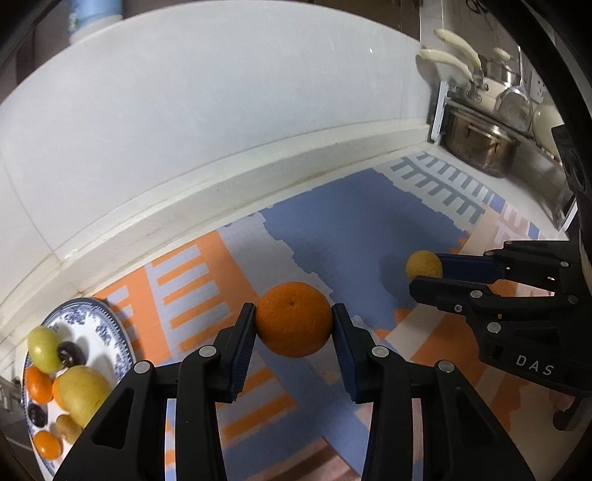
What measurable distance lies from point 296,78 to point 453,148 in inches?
15.92

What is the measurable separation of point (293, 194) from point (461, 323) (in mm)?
227

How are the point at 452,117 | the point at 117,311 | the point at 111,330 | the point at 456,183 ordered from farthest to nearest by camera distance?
the point at 452,117 → the point at 456,183 → the point at 117,311 → the point at 111,330

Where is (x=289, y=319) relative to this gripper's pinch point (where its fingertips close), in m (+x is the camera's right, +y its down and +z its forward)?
(-0.002, -0.005, -0.033)

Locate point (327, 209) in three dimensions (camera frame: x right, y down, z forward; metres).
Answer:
(0.038, -0.047, 0.249)

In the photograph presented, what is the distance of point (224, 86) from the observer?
0.578 ft

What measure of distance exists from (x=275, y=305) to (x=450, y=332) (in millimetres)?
142

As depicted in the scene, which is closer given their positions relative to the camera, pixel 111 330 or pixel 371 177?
pixel 111 330

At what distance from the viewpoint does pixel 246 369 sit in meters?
0.08

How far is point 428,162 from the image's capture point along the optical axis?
1.129ft

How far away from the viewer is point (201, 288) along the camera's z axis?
7.24 inches

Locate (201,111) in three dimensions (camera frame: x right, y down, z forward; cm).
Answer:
(-9.1, -13.9, 18.1)

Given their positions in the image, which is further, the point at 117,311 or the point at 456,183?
the point at 456,183

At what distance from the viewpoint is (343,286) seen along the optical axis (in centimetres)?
17.9

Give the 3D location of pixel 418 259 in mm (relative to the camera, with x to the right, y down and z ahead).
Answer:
(82, 6, 133)

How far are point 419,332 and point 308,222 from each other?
150mm

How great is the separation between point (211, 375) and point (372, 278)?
0.15 m

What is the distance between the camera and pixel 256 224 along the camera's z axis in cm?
23.4

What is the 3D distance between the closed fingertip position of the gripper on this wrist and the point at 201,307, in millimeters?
85

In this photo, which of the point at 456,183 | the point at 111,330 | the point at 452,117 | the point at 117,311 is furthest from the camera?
the point at 452,117

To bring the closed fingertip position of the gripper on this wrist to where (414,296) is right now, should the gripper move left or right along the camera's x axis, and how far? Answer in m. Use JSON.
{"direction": "right", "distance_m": 0.080}

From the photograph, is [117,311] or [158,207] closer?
[117,311]

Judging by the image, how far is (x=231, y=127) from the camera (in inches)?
8.34

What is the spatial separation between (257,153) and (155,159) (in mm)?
118

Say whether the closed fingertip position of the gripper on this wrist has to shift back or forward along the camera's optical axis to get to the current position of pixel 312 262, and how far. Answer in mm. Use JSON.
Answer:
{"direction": "forward", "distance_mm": 68}

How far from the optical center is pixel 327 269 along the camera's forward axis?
192 millimetres

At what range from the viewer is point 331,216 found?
240mm
